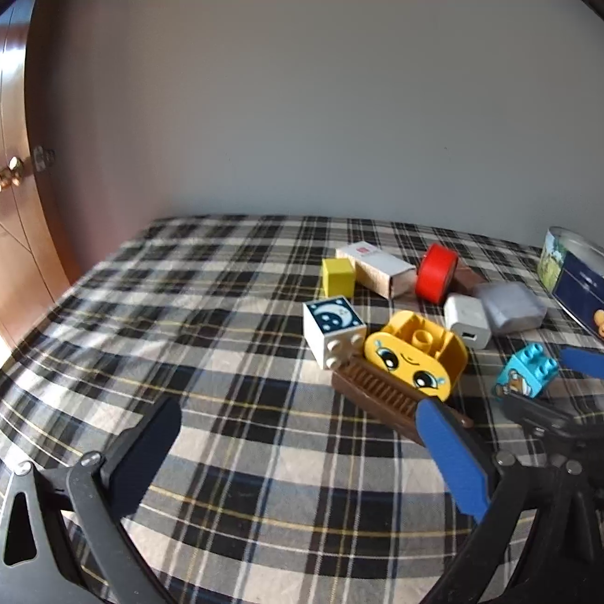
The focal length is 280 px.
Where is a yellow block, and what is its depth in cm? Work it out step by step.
Location: (338, 273)
Edge pixels: (321, 278), (355, 278)
Apparent size = 355 - 321 = 34 px
Physical size: about 3.0 cm
Distance = focal length * physical size / apparent size = 280 * 3.0 / 34 = 24.7 cm
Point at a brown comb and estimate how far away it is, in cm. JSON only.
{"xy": [371, 389], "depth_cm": 16.6}
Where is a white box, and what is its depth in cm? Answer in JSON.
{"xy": [379, 271], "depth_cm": 24.5}
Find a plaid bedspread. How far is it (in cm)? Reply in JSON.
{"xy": [281, 494], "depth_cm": 12.8}
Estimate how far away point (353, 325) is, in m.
0.183
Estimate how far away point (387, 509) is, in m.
0.117
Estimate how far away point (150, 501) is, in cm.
11.8
